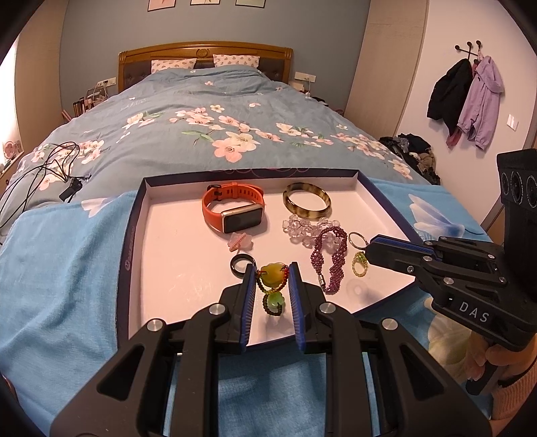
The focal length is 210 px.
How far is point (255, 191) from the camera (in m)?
0.23
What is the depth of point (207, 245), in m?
0.19
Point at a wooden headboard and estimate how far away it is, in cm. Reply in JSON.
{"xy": [275, 60], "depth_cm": 163.5}
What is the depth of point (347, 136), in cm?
82.2
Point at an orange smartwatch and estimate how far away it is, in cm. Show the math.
Pixel: (243, 217)
Endpoints: (202, 211), (264, 203)
Span in pixels = √((264 - 202)² + (211 - 203)²) = 63 px
Real span ≈ 6.1 cm
Depth = focal length × real span / span in pixels = 210 × 6.1 / 63 = 20.3 cm
